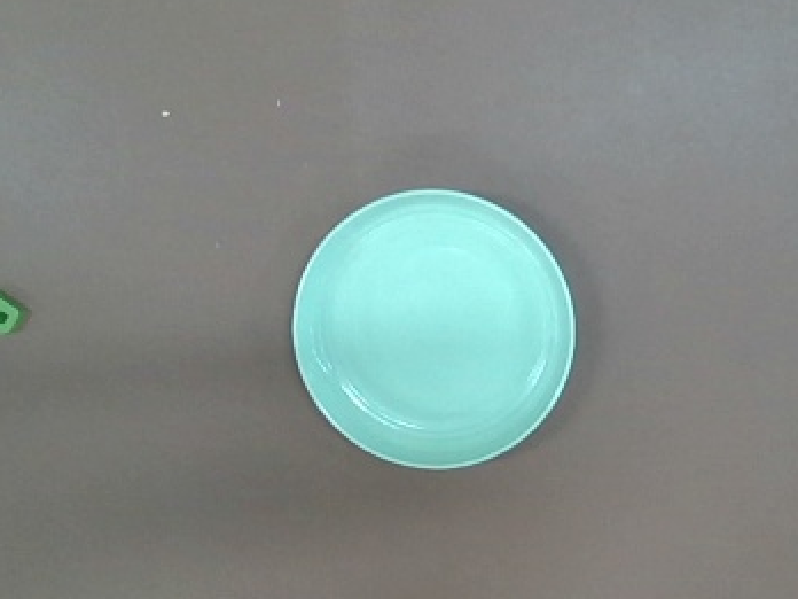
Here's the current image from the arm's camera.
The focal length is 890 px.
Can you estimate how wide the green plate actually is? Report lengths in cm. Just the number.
19.9
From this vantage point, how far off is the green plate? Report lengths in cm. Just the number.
64.5
